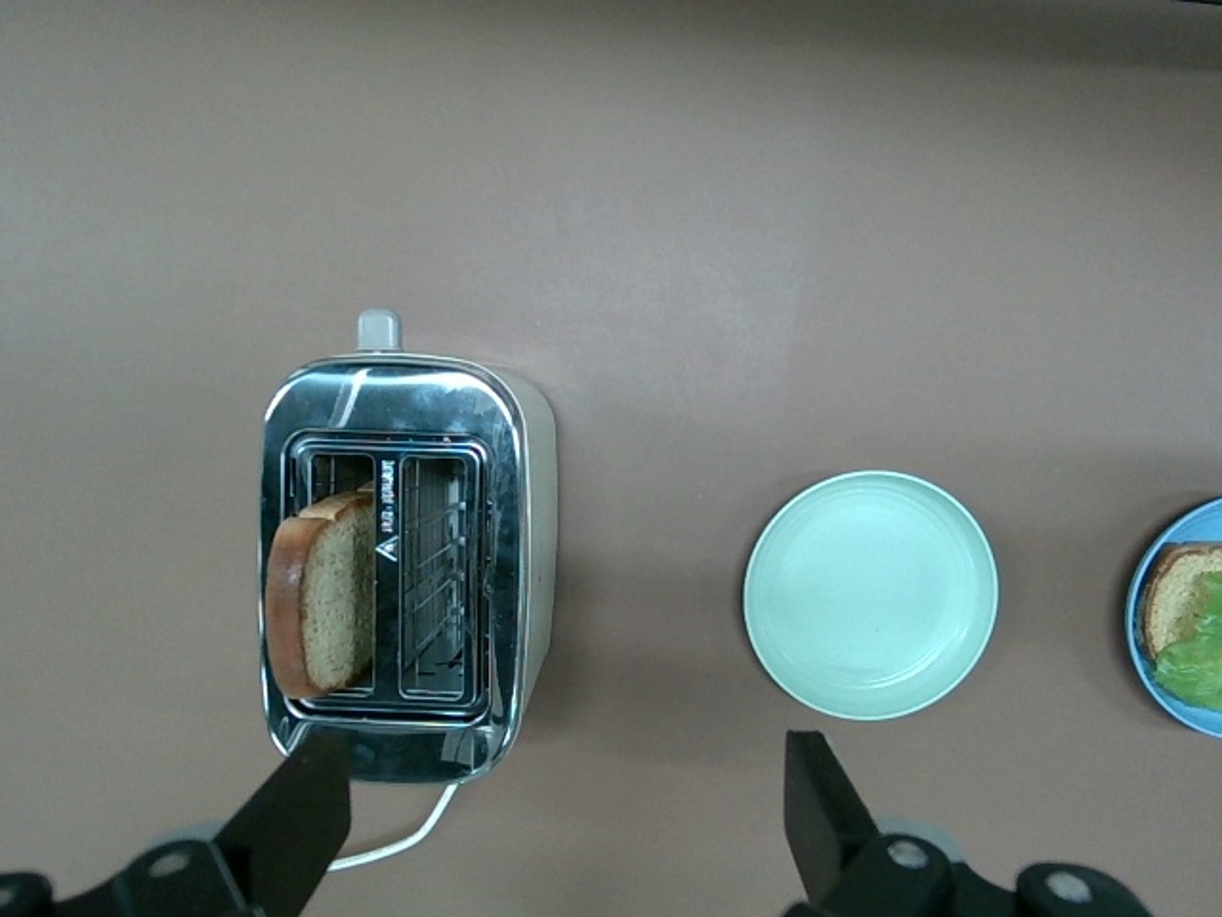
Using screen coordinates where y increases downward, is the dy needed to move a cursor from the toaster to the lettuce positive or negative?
positive
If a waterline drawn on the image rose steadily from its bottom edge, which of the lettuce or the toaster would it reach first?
the lettuce
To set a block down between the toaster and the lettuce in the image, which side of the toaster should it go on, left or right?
right
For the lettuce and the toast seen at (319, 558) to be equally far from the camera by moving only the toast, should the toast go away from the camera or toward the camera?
away from the camera
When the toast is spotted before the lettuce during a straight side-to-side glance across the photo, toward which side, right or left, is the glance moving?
right
